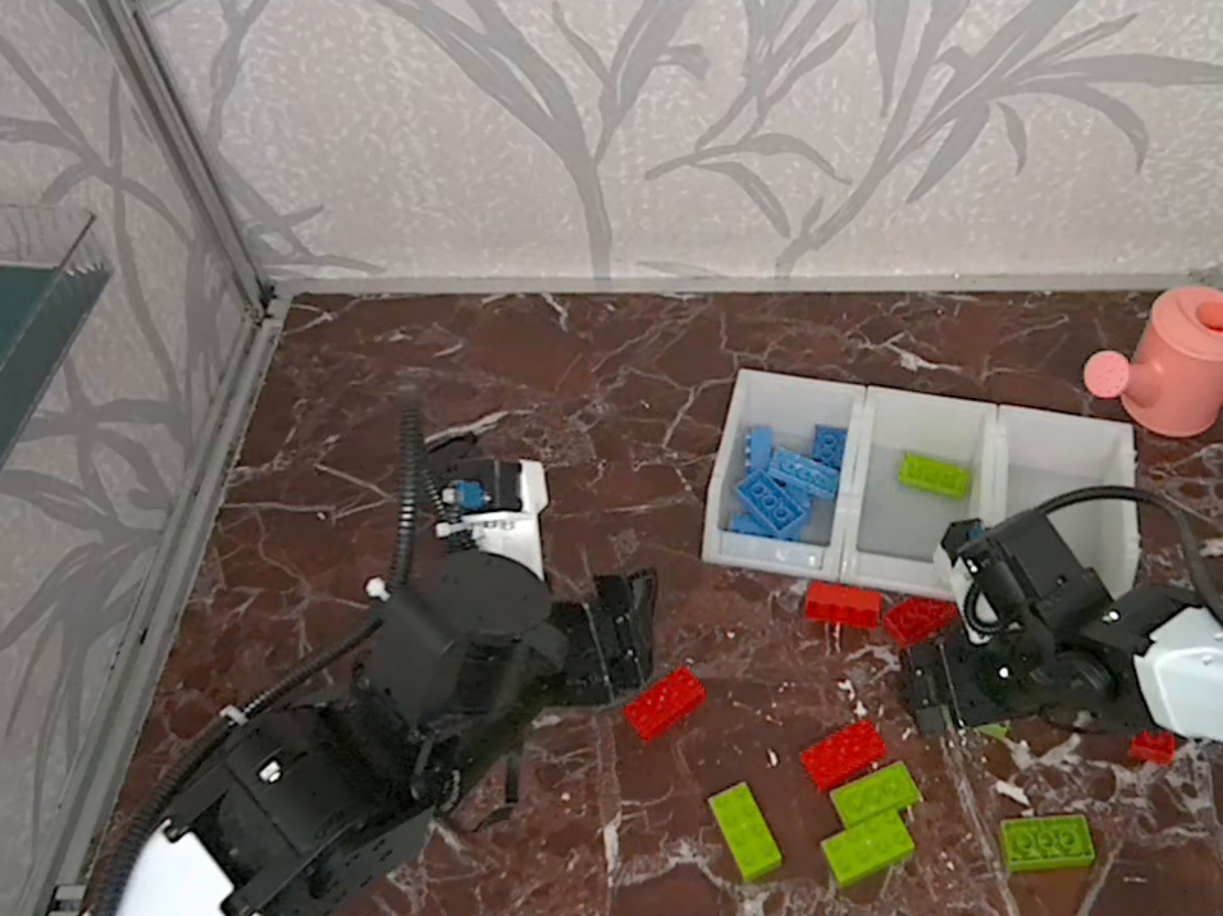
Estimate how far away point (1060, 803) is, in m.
0.879
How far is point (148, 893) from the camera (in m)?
0.456
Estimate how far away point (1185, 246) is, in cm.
124.7
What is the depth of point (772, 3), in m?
1.020
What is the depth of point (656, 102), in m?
1.096
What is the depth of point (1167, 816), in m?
0.872
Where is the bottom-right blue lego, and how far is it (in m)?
(775, 503), 0.995 m
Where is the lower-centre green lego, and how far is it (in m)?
(873, 843), 0.839 m
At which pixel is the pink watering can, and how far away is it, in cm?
(1182, 378), 104.6 cm
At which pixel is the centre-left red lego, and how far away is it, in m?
(658, 711), 0.905 m
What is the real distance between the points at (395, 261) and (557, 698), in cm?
76.3
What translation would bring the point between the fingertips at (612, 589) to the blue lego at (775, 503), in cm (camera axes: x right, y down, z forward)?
11.2, -2.6, 27.8
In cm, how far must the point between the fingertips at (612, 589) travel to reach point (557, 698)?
11.6
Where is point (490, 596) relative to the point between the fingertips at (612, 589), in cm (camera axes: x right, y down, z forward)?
-3.3, -3.3, -20.1
